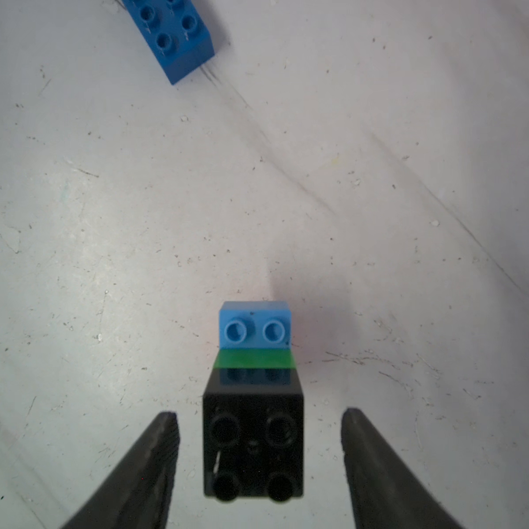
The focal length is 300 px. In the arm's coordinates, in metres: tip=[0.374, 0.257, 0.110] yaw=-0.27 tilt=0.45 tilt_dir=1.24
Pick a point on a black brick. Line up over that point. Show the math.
Black brick: pixel (252, 439)
Going straight down, the gripper lands at: (258, 428)
Gap right in the picture ≈ -0.002 m
Gap up in the picture ≈ -0.001 m
Picture right, in the arm's axes = (cos(yaw), sin(yaw)) = (cos(-0.27), sin(-0.27)) = (0.964, -0.267)
Picture up, in the arm's axes = (-sin(yaw), cos(yaw)) = (0.267, 0.964)
Move = gap right * picture right + gap up * picture up = -0.002 * (0.964, -0.267) + (-0.001) * (0.267, 0.964) = (-0.002, 0.000) m
Target = tip + move = (0.374, 0.257) + (-0.002, 0.000) = (0.372, 0.257) m
Distance to move = sqrt((-0.002)^2 + 0.000^2) = 0.002 m
Lined up before the move (within 0.02 m)? 0.002 < 0.02, so yes
